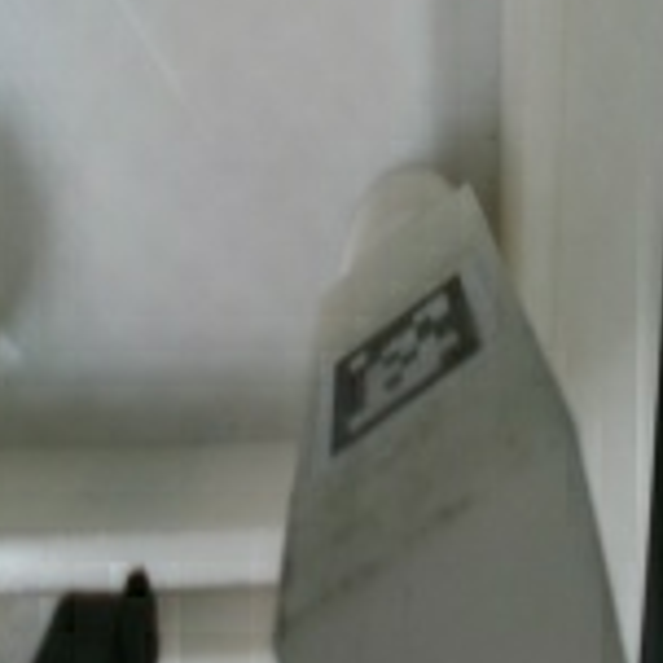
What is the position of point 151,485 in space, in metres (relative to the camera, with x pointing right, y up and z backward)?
(-0.038, -0.018, -0.154)

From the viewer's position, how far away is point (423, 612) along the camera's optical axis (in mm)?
67

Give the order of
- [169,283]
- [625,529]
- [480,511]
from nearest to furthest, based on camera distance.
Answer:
[480,511] < [625,529] < [169,283]

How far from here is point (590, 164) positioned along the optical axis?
4.89 inches

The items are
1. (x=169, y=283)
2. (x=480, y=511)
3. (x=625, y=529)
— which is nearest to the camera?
(x=480, y=511)

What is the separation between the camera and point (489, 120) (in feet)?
0.491

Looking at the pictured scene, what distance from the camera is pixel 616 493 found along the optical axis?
0.443 feet

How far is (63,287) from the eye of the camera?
0.159 meters

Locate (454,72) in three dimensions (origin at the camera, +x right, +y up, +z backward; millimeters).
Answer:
(27, 32, -148)

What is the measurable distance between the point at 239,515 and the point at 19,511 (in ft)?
0.148

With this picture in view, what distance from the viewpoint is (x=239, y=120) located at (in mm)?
152

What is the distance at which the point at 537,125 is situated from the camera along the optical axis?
4.89 inches

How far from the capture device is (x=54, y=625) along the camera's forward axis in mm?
81

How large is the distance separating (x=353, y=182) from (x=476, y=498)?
93 mm

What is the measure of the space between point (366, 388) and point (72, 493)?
8.5cm

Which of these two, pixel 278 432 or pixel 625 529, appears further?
pixel 278 432

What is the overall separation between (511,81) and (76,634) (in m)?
0.098

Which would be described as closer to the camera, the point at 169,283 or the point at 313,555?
the point at 313,555

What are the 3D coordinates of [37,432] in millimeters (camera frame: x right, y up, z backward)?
(-66, -13, -164)

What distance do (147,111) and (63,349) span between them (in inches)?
1.41

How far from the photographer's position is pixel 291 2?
0.147m

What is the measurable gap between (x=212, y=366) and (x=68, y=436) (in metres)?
0.034

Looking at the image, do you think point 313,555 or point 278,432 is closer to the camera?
point 313,555
